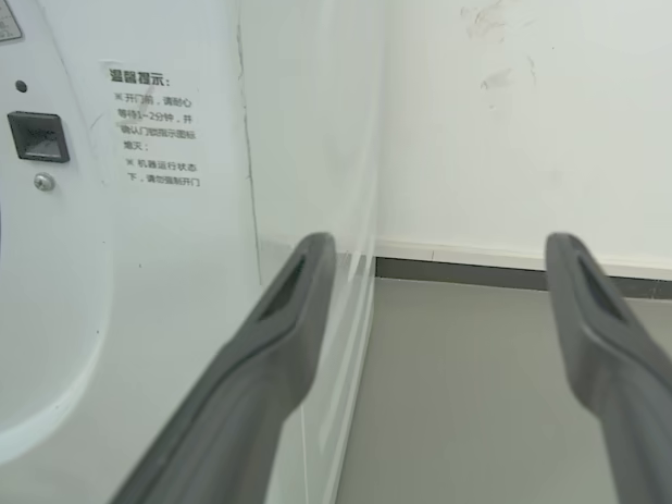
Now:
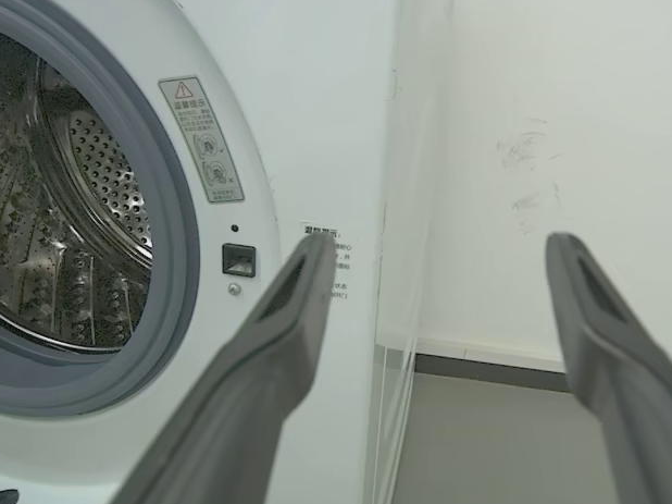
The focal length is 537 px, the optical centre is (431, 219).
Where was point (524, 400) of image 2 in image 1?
[498, 301]
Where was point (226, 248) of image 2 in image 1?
[16, 119]
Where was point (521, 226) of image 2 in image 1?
[492, 110]
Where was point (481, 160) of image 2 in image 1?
[441, 30]
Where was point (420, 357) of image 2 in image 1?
[380, 261]
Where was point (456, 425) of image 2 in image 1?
[424, 331]
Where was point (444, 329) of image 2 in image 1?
[408, 229]
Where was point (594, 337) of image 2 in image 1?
on the gripper
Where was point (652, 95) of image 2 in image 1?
out of view
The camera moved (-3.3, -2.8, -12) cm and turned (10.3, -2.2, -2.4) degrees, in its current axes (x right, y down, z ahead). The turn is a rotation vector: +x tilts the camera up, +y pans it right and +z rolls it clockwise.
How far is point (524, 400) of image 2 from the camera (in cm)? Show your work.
Match in image 1: (498, 301)
Lens distortion: small
With the camera's turn undone = (498, 301) rotated by (-10.3, 2.2, 2.4) degrees = (517, 408)
Shift in y = 408 - 400 = 8 px, too small to triangulate
Depth ≈ 103.8 cm
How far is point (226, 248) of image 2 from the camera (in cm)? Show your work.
Match in image 1: (16, 119)
Lens distortion: too large to triangulate
Depth ≈ 36.0 cm
